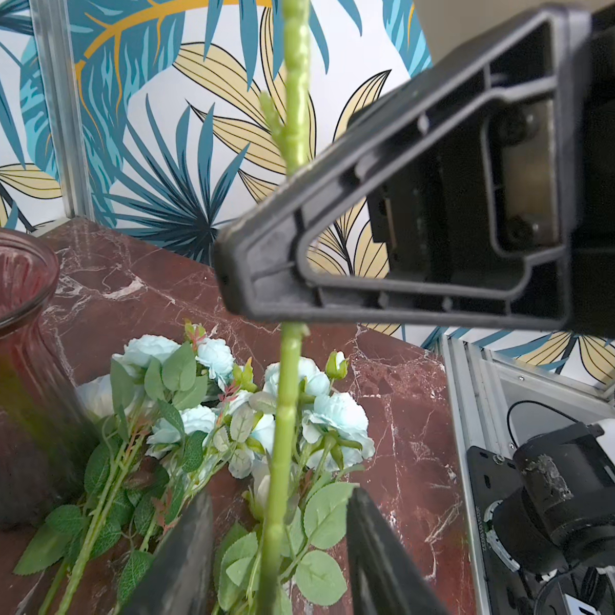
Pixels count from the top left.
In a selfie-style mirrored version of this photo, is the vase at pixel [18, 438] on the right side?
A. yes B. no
A.
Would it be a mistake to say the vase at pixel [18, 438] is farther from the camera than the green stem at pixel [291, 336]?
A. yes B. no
B.
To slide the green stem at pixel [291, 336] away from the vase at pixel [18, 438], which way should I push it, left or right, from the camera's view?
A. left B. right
B.
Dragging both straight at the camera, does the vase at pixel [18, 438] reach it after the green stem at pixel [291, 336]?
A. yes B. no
A.
